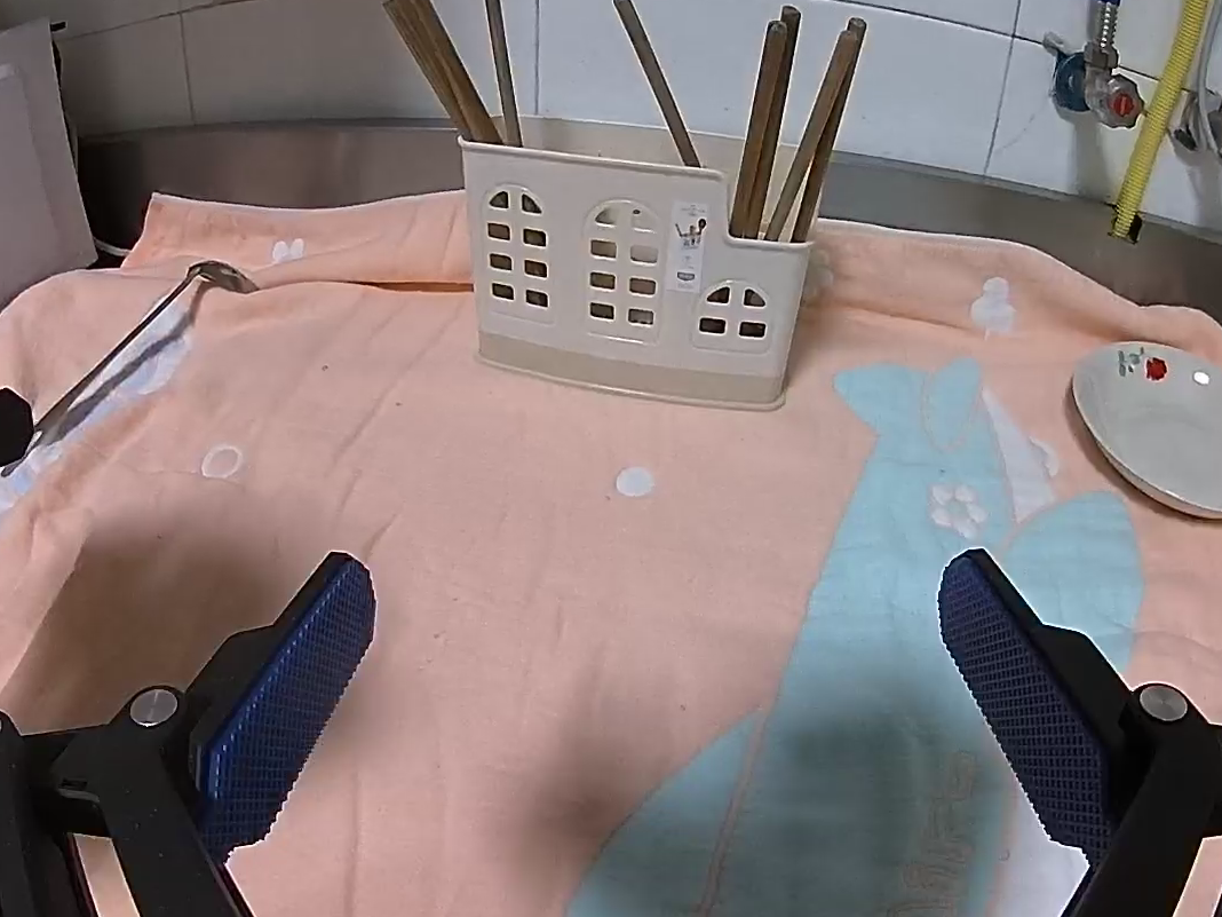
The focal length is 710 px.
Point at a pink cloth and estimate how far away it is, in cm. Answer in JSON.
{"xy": [573, 633], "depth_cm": 27.8}
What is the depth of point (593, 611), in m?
0.289
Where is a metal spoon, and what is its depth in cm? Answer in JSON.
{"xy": [205, 271], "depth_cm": 43.6}
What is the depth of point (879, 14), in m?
0.415
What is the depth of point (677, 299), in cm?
37.8
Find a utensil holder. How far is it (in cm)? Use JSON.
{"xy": [611, 271], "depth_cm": 37.6}
